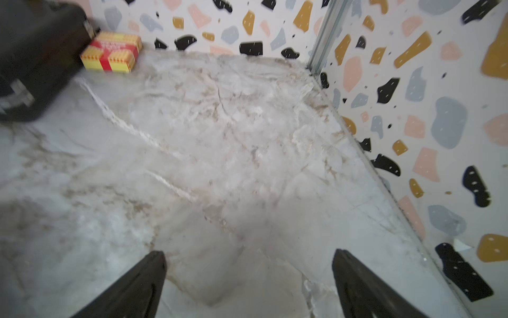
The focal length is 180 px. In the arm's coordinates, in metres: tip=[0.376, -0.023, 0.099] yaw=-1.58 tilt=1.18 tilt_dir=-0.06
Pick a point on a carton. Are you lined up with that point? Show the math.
Carton: at (111, 53)
Going straight down, the gripper lands at: (239, 284)
Error right in the image ≈ -0.230 m
Error up in the image ≈ 0.288 m
Image right, in the arm's axes = (cos(yaw), sin(yaw)) = (cos(-1.58), sin(-1.58)) = (-0.009, -1.000)
Image up, in the arm's axes = (-sin(yaw), cos(yaw)) = (1.000, -0.009)
Move = error right × image right + error up × image up = -0.230 × (-0.009, -1.000) + 0.288 × (1.000, -0.009) = (0.290, 0.227) m
Goal = tip + move = (0.376, -0.023) + (0.290, 0.227) = (0.666, 0.204) m
Distance to move = √(0.290² + 0.227²) = 0.368 m
Lined up (within 0.02 m)? 0.368 ≥ 0.02, so no
